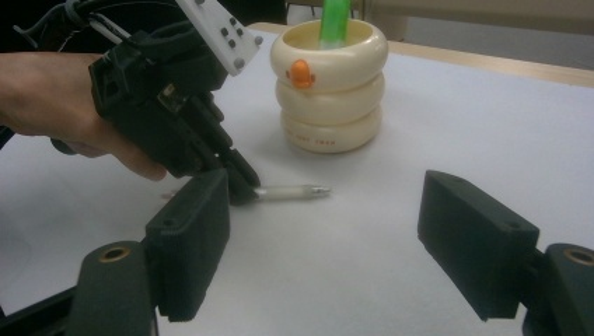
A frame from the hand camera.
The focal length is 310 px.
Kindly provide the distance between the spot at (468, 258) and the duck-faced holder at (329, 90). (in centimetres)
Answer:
19
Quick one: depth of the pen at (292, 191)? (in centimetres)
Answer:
25
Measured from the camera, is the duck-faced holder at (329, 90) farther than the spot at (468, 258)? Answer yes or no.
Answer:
Yes.
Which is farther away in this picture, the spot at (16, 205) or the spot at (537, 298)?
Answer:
spot at (16, 205)
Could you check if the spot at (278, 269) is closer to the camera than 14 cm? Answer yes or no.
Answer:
No.
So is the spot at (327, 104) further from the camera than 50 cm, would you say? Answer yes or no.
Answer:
No.
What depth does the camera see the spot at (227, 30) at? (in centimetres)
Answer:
18
